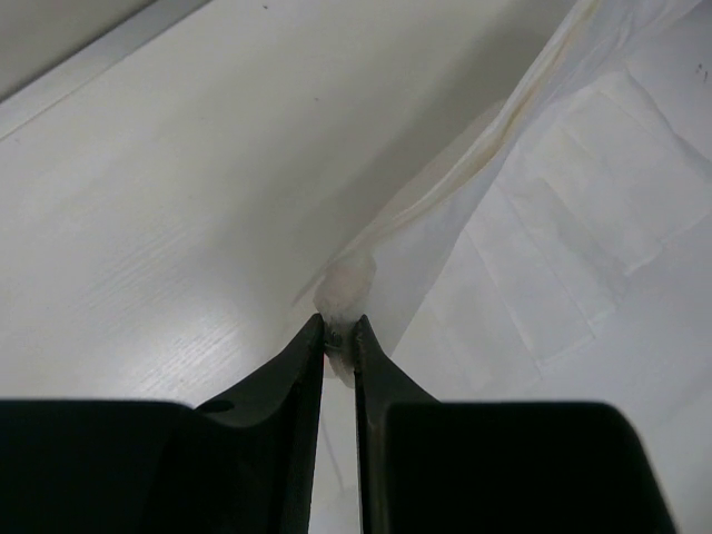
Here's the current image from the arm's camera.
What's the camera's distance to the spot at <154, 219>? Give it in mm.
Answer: About 329 mm.
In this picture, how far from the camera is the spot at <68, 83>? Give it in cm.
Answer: About 31.4 cm.
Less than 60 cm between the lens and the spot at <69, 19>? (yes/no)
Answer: Yes.
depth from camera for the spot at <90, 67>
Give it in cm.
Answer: About 31.6 cm.
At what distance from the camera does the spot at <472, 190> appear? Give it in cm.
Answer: About 35.2 cm.
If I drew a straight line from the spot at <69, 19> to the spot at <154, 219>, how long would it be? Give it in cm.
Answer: About 14.5 cm.
